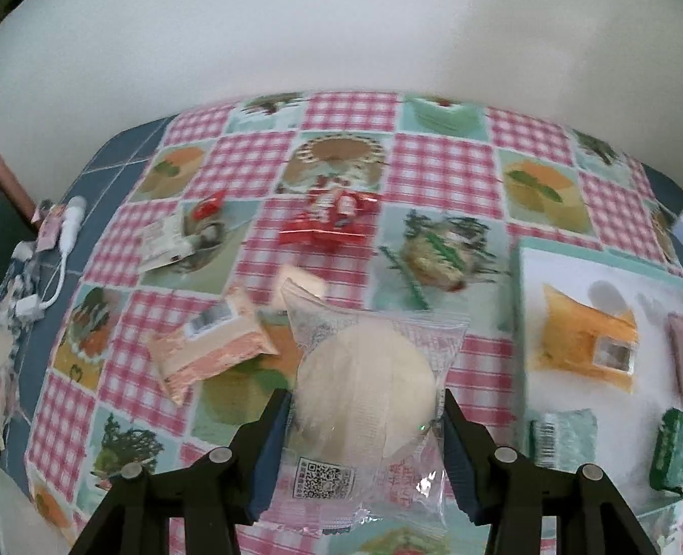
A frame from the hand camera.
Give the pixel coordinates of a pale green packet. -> (561, 432)
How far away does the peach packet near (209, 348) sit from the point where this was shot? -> About 7.9 inches from the camera.
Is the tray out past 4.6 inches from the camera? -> yes
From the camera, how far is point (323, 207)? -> That's 9.8 inches.
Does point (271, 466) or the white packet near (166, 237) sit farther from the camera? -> The white packet near (166, 237) is further.
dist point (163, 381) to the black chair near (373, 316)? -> This image doesn't seem to have a black chair in it.
